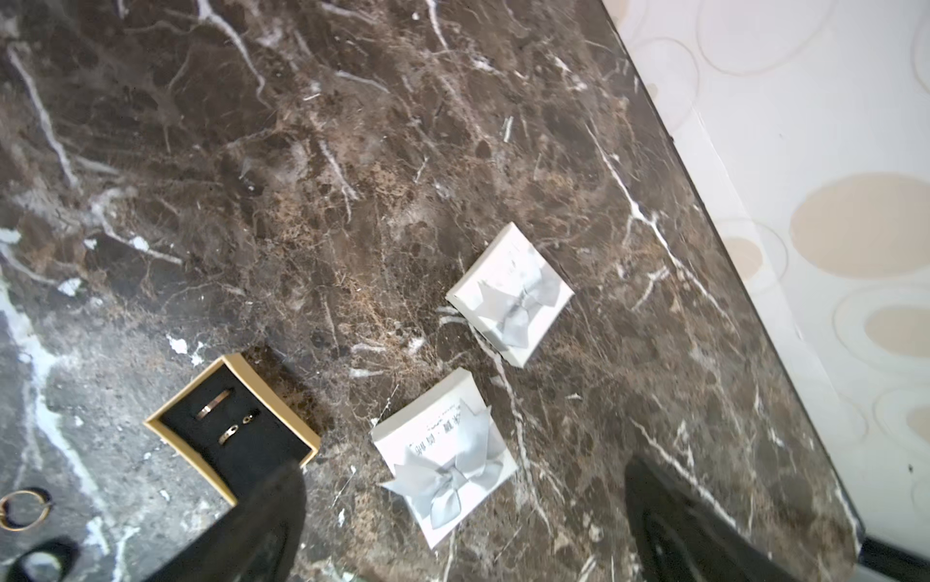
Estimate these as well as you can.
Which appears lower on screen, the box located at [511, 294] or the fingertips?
The fingertips
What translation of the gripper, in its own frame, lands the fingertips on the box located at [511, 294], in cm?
Right 3.4cm, down 2.2cm and forward 15.1cm
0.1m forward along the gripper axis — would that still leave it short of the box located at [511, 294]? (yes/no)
Yes
